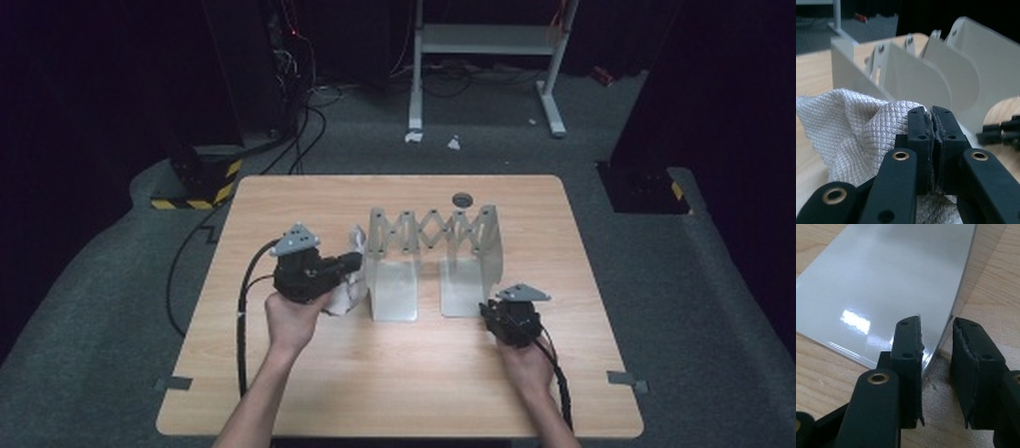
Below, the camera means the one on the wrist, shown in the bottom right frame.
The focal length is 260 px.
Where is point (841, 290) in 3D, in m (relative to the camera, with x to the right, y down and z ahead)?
(-0.035, -0.024, 0.135)

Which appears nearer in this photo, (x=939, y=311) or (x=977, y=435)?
(x=977, y=435)

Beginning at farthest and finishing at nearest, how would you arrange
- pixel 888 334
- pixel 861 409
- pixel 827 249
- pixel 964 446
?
pixel 827 249 → pixel 888 334 → pixel 964 446 → pixel 861 409

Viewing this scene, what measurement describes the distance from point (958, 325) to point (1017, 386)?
32 millimetres

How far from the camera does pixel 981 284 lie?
13.3 cm

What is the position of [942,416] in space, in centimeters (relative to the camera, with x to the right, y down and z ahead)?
(1.4, 3.2, 10.1)

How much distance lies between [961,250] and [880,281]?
0.166 feet

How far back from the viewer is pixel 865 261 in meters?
0.14

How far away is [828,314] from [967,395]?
0.08m

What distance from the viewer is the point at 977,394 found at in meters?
0.07

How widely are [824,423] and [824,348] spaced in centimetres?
5.9

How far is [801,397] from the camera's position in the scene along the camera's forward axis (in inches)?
4.26

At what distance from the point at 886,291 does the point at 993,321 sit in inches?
2.20

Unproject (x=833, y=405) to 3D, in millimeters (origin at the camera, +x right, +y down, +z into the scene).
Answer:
(-31, 28, 106)

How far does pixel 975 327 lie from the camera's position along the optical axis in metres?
0.09

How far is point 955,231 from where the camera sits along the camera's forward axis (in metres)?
0.15

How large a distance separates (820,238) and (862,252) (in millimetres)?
32

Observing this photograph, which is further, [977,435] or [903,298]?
[903,298]

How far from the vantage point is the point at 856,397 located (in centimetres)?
6.3

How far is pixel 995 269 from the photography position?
138 millimetres

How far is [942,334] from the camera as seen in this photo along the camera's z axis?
117 mm

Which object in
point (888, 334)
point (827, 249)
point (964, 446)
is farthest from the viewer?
point (827, 249)

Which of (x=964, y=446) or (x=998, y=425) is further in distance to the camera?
(x=964, y=446)
